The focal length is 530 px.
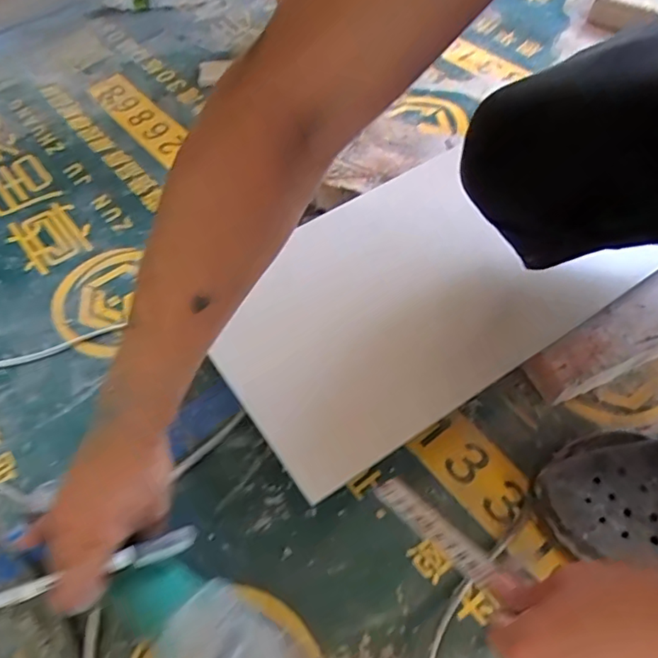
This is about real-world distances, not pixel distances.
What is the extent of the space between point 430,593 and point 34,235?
2.086 feet

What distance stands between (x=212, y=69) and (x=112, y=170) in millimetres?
281

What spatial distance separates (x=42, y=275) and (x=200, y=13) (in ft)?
2.162

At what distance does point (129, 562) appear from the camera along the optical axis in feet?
1.230

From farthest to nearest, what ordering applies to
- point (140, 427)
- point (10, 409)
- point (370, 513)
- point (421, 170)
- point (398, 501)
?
point (421, 170), point (10, 409), point (370, 513), point (398, 501), point (140, 427)

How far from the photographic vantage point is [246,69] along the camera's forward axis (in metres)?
0.288

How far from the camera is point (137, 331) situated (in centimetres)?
33.2

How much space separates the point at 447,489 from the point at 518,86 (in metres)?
0.360

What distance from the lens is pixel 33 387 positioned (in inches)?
21.82

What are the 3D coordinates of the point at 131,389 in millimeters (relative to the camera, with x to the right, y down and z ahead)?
(-132, 41, 343)

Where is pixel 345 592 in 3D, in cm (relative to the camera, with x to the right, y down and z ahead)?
(1.3, 22.5, 44.3)

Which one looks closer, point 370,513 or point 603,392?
point 370,513

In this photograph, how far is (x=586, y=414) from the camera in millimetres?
540

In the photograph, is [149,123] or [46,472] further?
[149,123]

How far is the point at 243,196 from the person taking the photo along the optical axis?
1.027 feet

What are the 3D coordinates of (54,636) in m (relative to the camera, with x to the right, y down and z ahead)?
(-0.230, 0.258, 0.417)

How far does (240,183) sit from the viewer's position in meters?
0.308

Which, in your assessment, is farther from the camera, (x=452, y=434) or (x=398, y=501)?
(x=452, y=434)

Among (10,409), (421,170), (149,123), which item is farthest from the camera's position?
(149,123)

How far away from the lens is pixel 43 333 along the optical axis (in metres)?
0.599

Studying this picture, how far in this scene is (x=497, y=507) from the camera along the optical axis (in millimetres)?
489

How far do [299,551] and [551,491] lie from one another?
0.220 metres
